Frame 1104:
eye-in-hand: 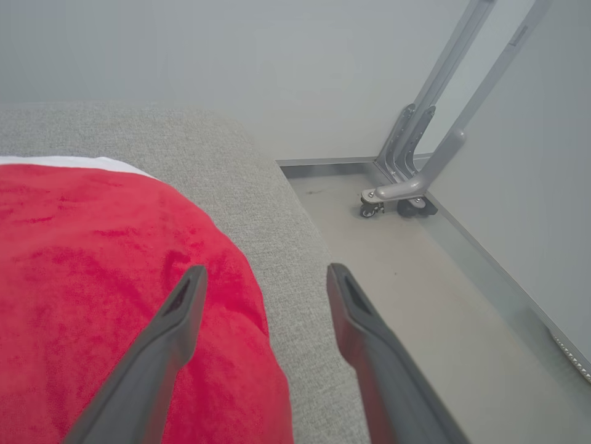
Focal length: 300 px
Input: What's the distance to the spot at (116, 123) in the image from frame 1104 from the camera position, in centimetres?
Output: About 24.0 centimeters.
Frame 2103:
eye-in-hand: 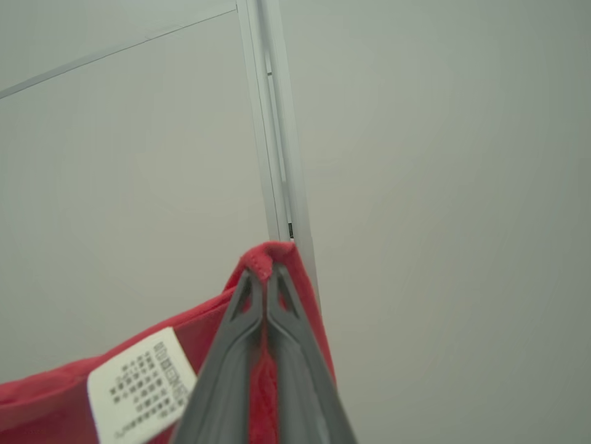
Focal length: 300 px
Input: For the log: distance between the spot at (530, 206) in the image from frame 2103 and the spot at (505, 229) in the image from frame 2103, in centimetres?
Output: approx 4.6 centimeters
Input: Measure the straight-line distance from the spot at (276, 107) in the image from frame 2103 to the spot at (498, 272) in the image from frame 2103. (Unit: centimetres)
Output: Just about 43.6 centimeters.
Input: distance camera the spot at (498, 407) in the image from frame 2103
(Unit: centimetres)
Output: 46.0 centimeters, roughly.
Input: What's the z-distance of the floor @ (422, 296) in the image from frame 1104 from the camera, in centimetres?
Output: Maybe 67.7 centimeters.
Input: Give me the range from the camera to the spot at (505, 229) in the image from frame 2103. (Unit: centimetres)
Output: The camera is 48.1 centimeters from the spot at (505, 229) in the image from frame 2103.
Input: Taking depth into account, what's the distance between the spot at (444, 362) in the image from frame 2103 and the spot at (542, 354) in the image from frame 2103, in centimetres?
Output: About 13.3 centimeters apart.
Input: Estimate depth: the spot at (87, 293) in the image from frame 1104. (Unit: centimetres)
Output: Depth: 9.3 centimeters.
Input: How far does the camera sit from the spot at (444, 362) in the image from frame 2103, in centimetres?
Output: The camera is 48.2 centimeters from the spot at (444, 362) in the image from frame 2103.
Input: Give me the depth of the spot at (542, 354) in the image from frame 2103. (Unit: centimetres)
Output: 45.5 centimeters from the camera.
